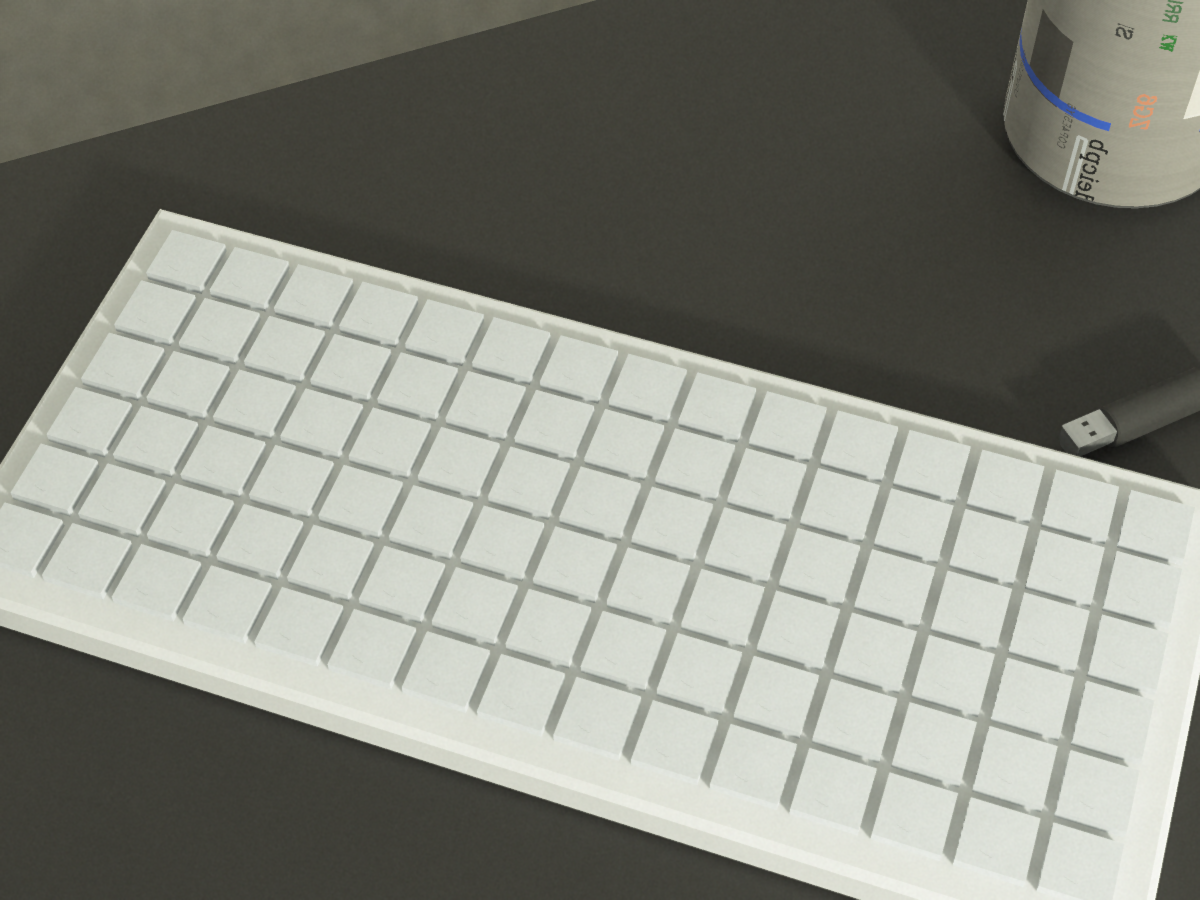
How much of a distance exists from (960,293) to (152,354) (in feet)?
0.73

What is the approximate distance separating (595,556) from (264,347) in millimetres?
109

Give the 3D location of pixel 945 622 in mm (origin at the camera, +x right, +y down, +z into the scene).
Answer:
(83, 41, 478)

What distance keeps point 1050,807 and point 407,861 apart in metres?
0.15

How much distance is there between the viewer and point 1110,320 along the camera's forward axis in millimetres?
552

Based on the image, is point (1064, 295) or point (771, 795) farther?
point (1064, 295)

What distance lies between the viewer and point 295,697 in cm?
47.2

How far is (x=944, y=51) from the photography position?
61.2 centimetres

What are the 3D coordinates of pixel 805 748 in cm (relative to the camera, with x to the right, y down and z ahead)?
(4.8, 6.9, 46.3)

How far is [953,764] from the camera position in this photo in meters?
0.46

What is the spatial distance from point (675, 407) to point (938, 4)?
7.38 inches

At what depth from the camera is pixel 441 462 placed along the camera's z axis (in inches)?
19.90

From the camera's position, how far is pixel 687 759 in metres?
0.46

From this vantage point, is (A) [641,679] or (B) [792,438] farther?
(B) [792,438]

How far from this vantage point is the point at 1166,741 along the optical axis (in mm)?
463

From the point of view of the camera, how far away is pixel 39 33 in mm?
753

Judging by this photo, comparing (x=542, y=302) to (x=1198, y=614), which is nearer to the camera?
(x=1198, y=614)
